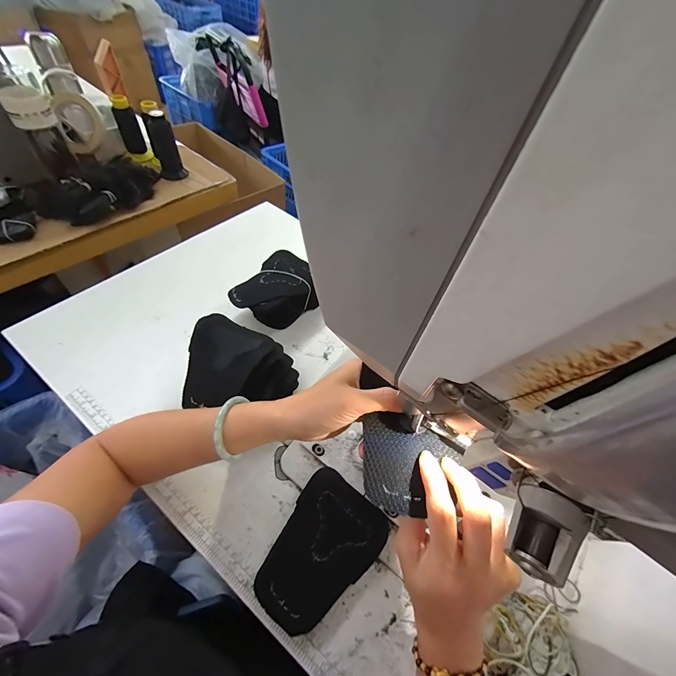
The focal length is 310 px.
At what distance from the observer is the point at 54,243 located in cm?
56.0

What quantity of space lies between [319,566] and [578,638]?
0.27 meters

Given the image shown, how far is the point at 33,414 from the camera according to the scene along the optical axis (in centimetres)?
57.0

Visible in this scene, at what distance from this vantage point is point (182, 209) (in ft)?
2.28

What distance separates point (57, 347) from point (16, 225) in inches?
10.13

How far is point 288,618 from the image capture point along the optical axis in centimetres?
30.4

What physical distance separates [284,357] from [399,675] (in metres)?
0.35

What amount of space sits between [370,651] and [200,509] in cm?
22.7

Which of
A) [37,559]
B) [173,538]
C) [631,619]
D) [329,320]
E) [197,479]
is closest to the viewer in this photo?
[329,320]

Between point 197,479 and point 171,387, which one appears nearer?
point 197,479

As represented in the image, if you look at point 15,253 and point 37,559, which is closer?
point 37,559

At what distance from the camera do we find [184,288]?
1.788 ft

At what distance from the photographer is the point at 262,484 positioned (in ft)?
1.26

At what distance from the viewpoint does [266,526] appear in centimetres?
35.9

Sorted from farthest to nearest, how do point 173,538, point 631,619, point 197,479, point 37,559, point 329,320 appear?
point 173,538
point 197,479
point 631,619
point 37,559
point 329,320

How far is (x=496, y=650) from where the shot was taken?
316 millimetres

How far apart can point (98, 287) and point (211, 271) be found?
7.21 inches

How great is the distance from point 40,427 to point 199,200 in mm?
546

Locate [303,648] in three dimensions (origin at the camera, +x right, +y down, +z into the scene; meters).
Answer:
(-0.033, 0.303, 0.305)

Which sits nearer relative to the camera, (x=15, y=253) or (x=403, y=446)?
(x=403, y=446)

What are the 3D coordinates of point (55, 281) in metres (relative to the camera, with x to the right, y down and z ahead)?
(-0.546, -0.109, 0.604)

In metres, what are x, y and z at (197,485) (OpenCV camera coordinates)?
(-0.170, 0.178, 0.378)

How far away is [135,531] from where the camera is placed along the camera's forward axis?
0.48 meters
